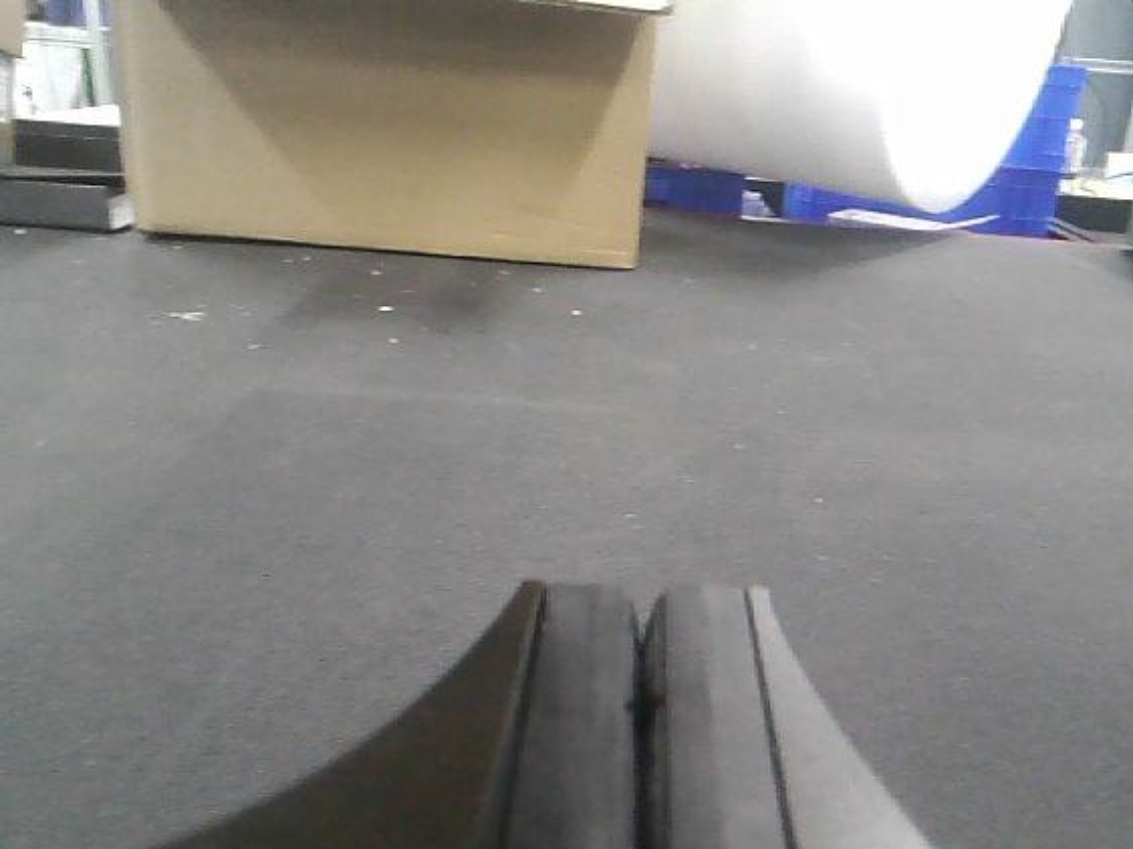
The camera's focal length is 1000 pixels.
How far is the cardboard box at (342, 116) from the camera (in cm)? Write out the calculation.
True span ~ 43.9 cm
Endpoints: (123, 101), (648, 139)
Span in pixels = sqrt((648 - 123)**2 + (139 - 101)**2) = 526 px
Depth = focal length * true span / span in pixels = 1000 * 43.9 / 526 = 83.5 cm
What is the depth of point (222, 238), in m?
0.904
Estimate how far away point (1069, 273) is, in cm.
108.8
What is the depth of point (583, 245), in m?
0.930
